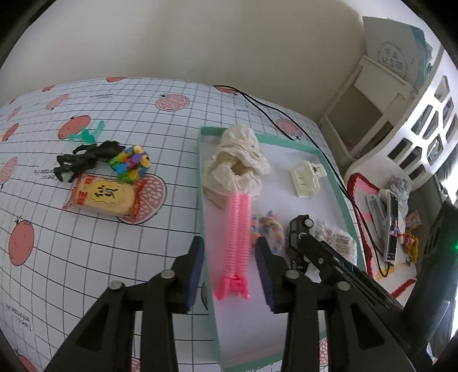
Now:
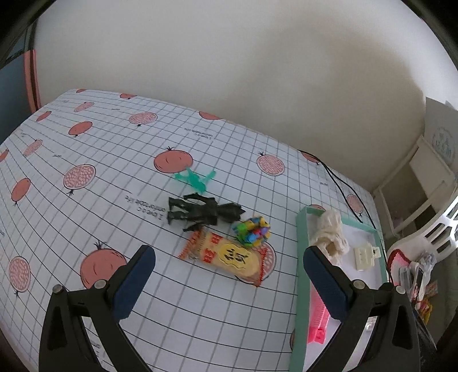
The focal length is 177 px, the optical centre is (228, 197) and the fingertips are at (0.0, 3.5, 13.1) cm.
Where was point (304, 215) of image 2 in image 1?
[199, 137]
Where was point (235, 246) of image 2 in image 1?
[106, 182]
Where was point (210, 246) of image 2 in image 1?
[83, 188]
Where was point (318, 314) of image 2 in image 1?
[229, 256]
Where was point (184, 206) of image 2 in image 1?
[70, 159]
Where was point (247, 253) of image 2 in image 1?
[118, 186]
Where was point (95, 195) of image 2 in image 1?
[15, 180]
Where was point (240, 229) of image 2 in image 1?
[111, 163]
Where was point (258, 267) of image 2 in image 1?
[133, 200]
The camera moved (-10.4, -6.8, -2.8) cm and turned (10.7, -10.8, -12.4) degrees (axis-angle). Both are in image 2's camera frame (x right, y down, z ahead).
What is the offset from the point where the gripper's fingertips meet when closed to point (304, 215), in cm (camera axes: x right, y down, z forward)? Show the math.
Same point in image 1: (199, 137)
Lens distortion: too large to triangulate
Depth: about 26.1 cm
Right of the camera: about 12.1 cm
Down from the camera: about 2.8 cm
From the fingertips = (right, down, depth) - fingertips = (12.1, 2.8, 26.1) - (0.0, 3.5, 13.1) = (12.1, -0.7, 13.0) cm
Between the fingers? no
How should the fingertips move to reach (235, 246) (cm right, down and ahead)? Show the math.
Same point in image 1: (106, 182)
Lens distortion: too large to triangulate
Depth: about 20.6 cm
Right of the camera: about 0.8 cm
Down from the camera: about 5.9 cm
From the fingertips = (right, down, depth) - fingertips = (0.8, 5.9, 20.6) - (0.0, 3.5, 13.1) = (0.8, 2.4, 7.5) cm
Between the fingers? no
